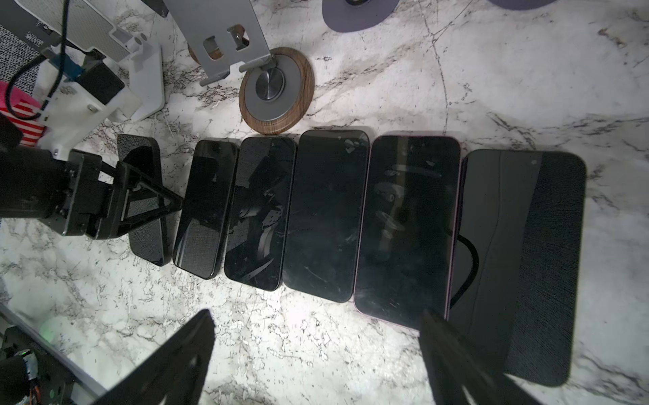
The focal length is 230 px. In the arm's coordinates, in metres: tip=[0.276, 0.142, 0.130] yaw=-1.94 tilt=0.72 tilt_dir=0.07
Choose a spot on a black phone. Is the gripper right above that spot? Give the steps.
Black phone: at (201, 226)
Spot straight below the gripper: (356, 277)
Error right in the image ≈ -0.179 m
Error up in the image ≈ 0.044 m
Image right, in the arm's axes = (cos(yaw), sin(yaw)) = (cos(-1.94), sin(-1.94)) = (-0.361, -0.933)
Image up, in the arm's axes = (-sin(yaw), cos(yaw)) = (0.933, -0.361)
Move = error right × image right + error up × image up = -0.179 × (-0.361, -0.933) + 0.044 × (0.933, -0.361) = (0.106, 0.151) m
New position = tip + move = (0.276, 0.142) + (0.106, 0.151) = (0.382, 0.293) m
Distance to move = √(0.106² + 0.151²) = 0.184 m
Lined up (within 0.02 m)? 0.184 ≥ 0.02, so no
